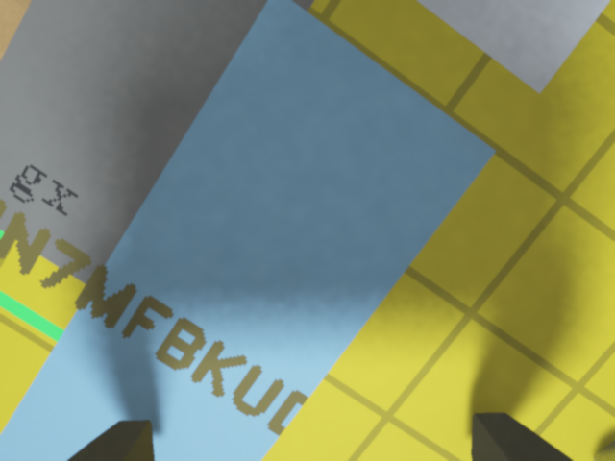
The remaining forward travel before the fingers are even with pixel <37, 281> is 0.006 m.
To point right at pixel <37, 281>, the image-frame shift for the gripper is up.
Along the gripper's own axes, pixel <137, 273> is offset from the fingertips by 0.044 m left, 0.042 m up and 0.005 m forward.
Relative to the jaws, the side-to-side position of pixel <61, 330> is 0.065 m left.
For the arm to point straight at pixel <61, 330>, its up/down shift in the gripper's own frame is 0.026 m up.
